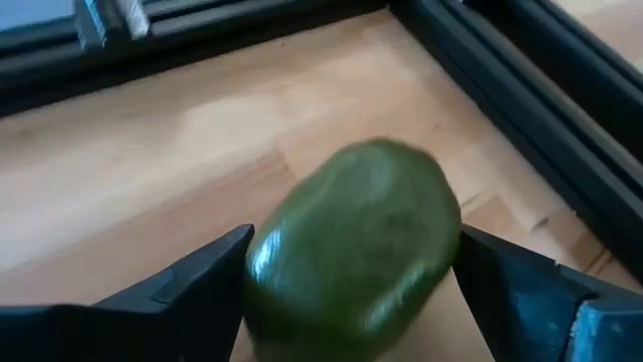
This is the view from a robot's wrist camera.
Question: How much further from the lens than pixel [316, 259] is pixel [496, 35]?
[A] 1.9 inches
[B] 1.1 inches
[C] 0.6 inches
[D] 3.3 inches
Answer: D

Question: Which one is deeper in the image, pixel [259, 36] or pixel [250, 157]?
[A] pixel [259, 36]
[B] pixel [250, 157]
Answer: A

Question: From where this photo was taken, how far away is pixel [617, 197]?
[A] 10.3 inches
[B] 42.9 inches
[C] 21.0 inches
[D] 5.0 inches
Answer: D

